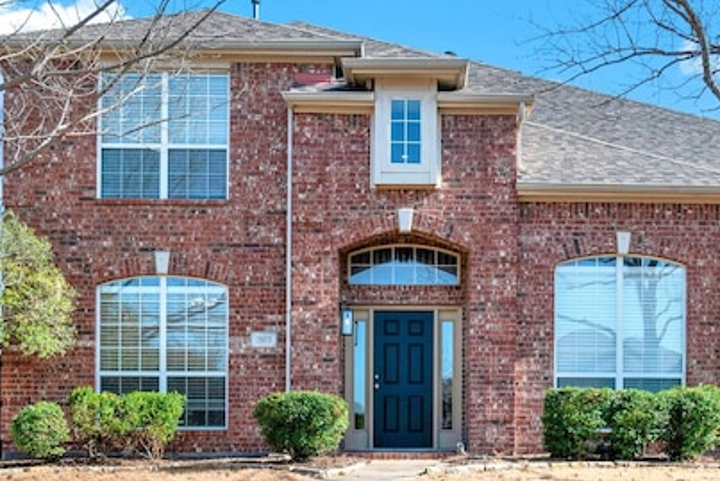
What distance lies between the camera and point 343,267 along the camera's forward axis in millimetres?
16899

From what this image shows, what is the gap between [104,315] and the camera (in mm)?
16585

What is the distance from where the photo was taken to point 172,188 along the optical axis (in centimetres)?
1674

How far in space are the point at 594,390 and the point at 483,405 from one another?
1723mm

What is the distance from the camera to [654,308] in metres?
16.6

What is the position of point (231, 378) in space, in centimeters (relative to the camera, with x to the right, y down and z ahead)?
(-189, 203, 1643)

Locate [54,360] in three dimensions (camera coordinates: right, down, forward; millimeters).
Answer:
(-4479, 1756, 16444)

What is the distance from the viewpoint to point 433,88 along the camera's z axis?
52.9 ft

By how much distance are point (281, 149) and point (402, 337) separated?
3383 millimetres

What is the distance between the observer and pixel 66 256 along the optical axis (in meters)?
16.6

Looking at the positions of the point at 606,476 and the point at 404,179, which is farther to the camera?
the point at 404,179

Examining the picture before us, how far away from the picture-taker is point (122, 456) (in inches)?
632

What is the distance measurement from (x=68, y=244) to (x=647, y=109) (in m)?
11.9

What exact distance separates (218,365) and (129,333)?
4.65 ft

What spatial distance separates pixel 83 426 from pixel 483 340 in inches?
228

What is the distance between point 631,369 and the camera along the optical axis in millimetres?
16479

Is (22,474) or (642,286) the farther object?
(642,286)

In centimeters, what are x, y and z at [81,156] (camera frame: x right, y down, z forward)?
(-415, -125, 1665)

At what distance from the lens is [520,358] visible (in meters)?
16.3

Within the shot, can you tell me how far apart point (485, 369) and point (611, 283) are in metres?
2.39
